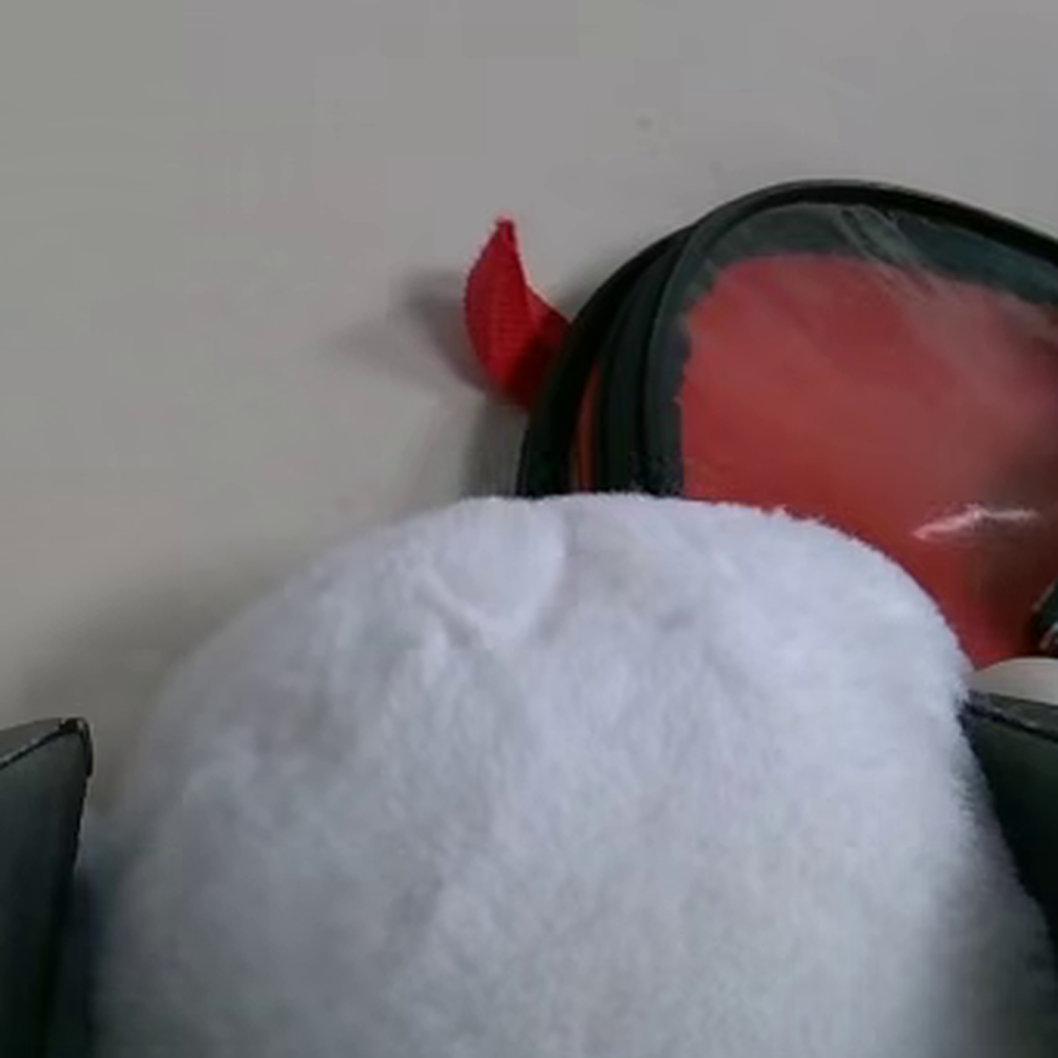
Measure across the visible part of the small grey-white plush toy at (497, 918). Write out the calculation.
True size ≈ 6.5 cm
Endpoints: (103, 918), (1040, 918)
Size in the image = 1040 - 103 = 937 px
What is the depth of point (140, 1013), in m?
0.082
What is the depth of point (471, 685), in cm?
8.2
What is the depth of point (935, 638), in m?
0.098
